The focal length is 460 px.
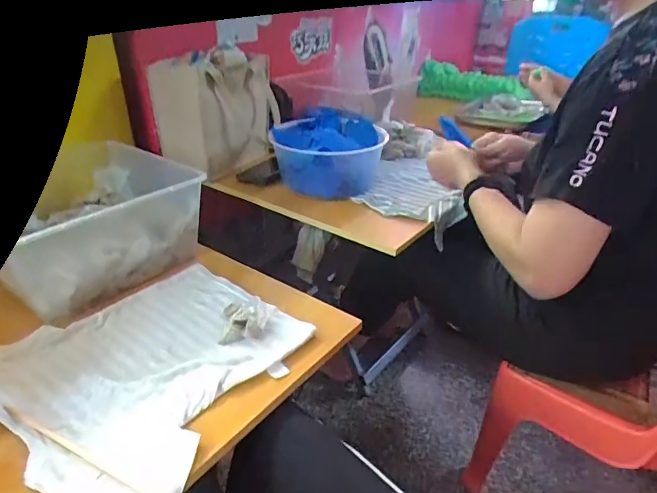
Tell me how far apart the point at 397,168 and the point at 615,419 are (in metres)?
0.602

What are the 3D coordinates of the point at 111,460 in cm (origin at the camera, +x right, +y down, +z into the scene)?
(-20.4, 20.1, 42.9)

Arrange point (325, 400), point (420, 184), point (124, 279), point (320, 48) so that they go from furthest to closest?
point (320, 48)
point (325, 400)
point (420, 184)
point (124, 279)

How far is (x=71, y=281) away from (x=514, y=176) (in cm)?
79.5

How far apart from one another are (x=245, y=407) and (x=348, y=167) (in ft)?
1.575

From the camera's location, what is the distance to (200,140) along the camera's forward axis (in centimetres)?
87.8

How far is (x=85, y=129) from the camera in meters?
0.960

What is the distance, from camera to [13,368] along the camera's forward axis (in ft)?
1.746

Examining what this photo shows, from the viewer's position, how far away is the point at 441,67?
1.805 meters

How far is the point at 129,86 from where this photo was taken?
914mm

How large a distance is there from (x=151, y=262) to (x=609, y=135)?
24.90 inches

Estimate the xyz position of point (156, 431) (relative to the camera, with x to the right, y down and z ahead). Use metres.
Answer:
(-0.172, 0.184, 0.455)

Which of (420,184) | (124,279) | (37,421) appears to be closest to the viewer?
(37,421)

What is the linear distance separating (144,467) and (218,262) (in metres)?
0.370

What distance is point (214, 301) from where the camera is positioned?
2.158 ft

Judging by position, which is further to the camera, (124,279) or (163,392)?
(124,279)

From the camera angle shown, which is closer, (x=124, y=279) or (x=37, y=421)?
(x=37, y=421)

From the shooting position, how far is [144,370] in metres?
0.536

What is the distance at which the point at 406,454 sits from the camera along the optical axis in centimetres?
100.4

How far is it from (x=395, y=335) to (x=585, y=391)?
52.4cm

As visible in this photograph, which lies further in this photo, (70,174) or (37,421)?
(70,174)

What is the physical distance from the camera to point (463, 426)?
1.065m

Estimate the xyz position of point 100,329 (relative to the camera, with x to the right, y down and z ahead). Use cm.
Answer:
(-30.3, 11.0, 60.5)
